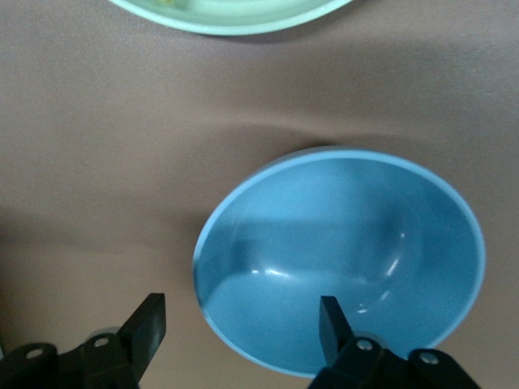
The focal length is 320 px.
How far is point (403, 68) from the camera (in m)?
0.15
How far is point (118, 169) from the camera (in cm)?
18.7
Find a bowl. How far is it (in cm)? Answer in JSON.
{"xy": [340, 251], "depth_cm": 19.5}
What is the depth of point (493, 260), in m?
0.20
